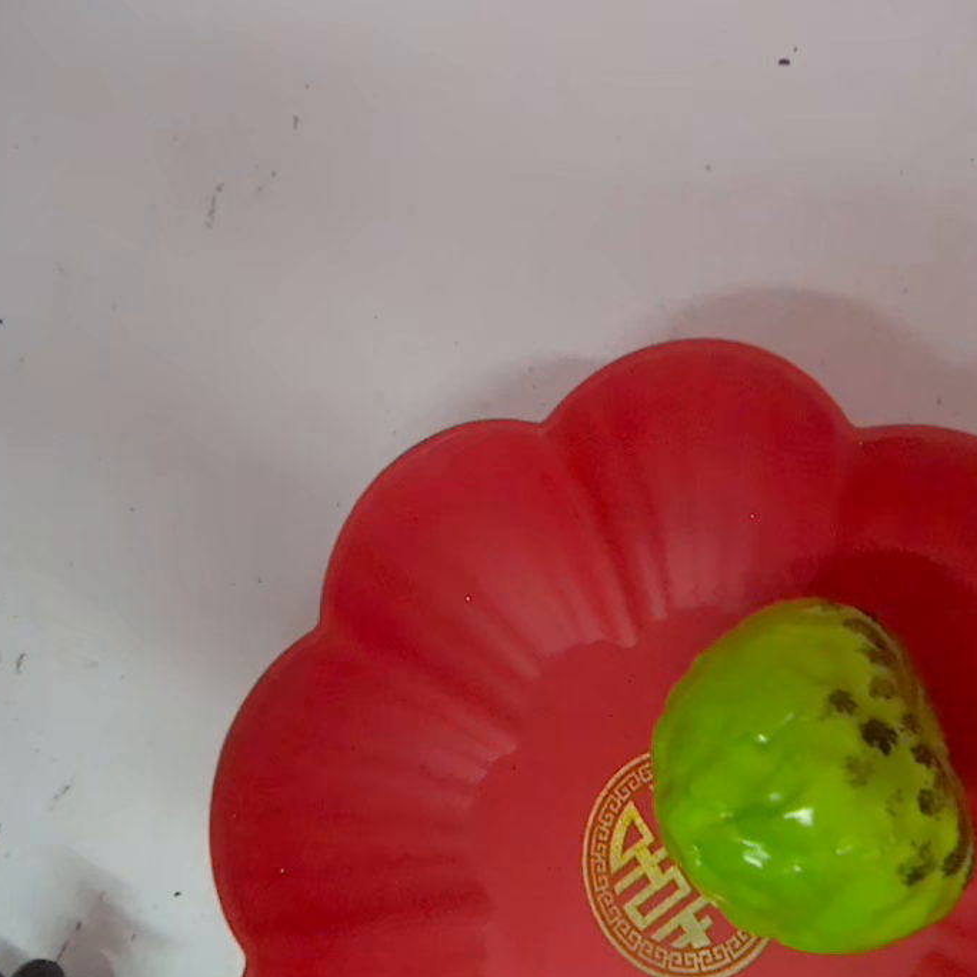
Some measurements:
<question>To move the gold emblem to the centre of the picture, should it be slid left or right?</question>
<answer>left</answer>
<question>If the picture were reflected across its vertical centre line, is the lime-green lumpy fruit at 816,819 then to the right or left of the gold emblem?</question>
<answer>left</answer>
